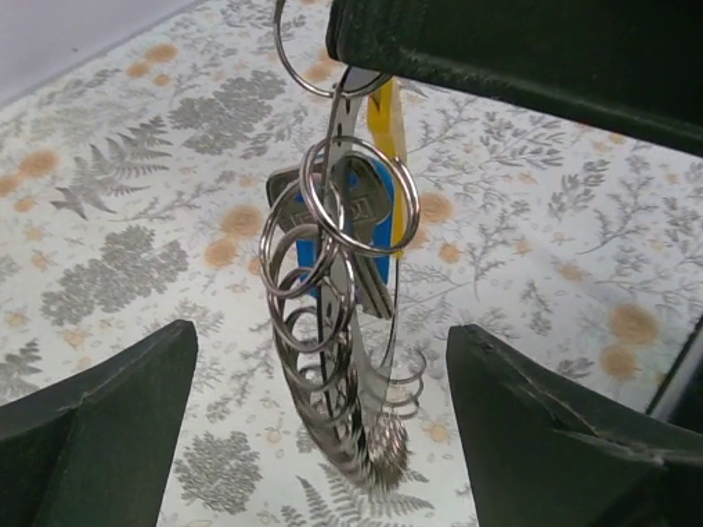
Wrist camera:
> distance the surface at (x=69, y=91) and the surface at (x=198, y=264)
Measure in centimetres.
31.5
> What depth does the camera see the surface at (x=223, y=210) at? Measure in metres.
0.521
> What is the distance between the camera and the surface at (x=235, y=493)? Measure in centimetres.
37.1
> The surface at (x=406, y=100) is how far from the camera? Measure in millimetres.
622
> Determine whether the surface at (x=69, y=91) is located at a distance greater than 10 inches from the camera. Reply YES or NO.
YES
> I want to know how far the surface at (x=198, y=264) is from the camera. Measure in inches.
19.0
